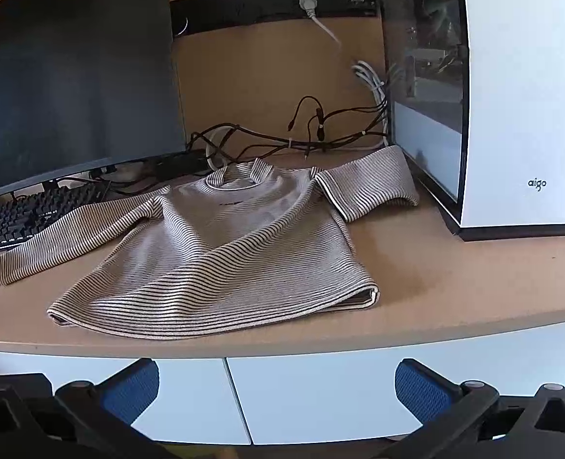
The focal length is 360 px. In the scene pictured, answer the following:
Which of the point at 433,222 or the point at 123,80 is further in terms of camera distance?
the point at 123,80

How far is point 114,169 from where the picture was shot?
0.776 meters

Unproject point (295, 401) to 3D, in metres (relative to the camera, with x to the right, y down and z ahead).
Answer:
(0.013, 0.168, 0.333)

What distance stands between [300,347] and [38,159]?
0.613m

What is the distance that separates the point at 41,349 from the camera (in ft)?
1.042

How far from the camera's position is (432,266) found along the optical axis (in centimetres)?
36.6

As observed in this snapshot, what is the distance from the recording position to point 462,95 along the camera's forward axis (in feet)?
1.115

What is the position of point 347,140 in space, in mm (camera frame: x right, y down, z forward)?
(134, -188, 745)

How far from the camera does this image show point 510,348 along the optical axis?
0.291 metres

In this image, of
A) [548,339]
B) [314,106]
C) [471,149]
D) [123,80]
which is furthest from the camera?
[314,106]

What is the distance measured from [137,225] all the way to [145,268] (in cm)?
13.9

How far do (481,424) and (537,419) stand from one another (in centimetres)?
1.4

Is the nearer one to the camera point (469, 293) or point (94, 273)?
point (469, 293)

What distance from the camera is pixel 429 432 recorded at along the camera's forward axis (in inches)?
2.47

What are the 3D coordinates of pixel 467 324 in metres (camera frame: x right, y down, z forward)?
(0.163, 0.080, 0.286)

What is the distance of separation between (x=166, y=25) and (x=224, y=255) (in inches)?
15.50

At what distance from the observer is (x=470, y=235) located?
399mm

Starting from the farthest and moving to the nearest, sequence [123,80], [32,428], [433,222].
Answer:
[123,80] → [433,222] → [32,428]

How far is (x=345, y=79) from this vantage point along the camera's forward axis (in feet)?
2.326

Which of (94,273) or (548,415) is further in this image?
(94,273)

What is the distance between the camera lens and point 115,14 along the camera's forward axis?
1.601ft

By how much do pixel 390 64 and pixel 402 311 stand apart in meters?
0.501

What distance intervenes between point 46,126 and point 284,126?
0.478 m
